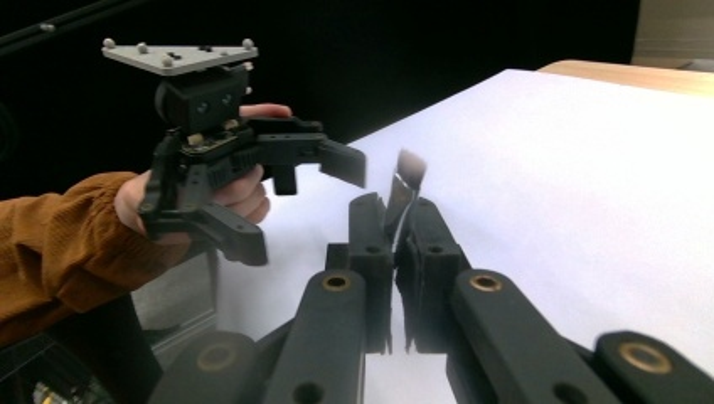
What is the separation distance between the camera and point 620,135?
341 millimetres

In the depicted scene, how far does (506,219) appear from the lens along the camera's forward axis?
0.991ft

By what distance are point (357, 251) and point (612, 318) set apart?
7.98 inches

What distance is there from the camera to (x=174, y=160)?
0.753 feet

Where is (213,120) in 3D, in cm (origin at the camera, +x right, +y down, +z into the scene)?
(-9.5, -5.5, 24.3)

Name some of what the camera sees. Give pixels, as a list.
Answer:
- stick (408, 179)

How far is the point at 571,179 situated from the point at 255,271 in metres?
0.300

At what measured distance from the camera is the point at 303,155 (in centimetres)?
25.5

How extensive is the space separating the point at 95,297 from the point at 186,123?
0.597 ft

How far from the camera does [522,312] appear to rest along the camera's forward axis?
0.062 metres

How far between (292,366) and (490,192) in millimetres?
318

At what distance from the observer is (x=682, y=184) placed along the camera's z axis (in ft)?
0.884

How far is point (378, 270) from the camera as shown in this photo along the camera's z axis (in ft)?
0.252

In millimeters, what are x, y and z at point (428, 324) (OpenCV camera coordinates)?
(16, 27, 82)

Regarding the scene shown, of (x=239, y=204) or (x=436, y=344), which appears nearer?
(x=436, y=344)

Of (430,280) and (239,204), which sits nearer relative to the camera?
(430,280)

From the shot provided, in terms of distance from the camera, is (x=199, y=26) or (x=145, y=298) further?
(x=145, y=298)

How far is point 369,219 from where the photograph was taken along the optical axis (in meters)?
0.091
